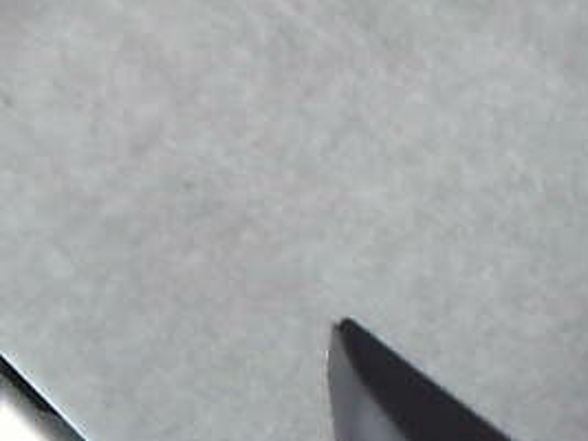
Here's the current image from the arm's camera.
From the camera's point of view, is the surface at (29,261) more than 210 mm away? yes
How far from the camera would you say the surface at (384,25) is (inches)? 12.3 in
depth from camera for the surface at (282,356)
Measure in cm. 29.8 cm
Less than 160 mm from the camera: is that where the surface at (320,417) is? no
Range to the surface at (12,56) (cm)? 33.7 cm
